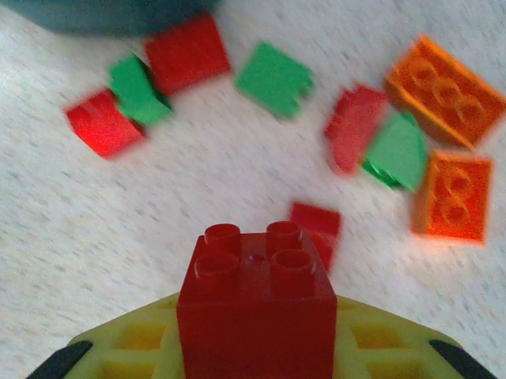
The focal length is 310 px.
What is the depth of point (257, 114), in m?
0.201
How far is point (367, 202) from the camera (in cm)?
19.3
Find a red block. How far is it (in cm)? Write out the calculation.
Position in the image: (97, 122)
Edges: (89, 98), (120, 150)
Size in the image = sqrt((120 - 89)**2 + (150 - 98)**2) = 61 px
Physical size ~ 3.5 cm
Depth = focal length * physical size / size in the image = 310 * 3.5 / 61 = 17.8 cm
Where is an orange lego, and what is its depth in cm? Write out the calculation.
Position in the image: (454, 106)
Edges: (399, 61), (486, 132)
Size in the image = sqrt((486 - 399)**2 + (132 - 61)**2) = 112 px
Physical size ~ 6.1 cm
Depth = focal length * physical size / size in the image = 310 * 6.1 / 112 = 16.9 cm
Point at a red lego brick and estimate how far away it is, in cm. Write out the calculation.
Position in the image: (257, 304)
Edges: (179, 300), (336, 300)
Size in the image = 336 - 179 = 157 px
Physical size ~ 2.8 cm
Depth = focal length * physical size / size in the image = 310 * 2.8 / 157 = 5.5 cm
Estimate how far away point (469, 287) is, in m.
0.187
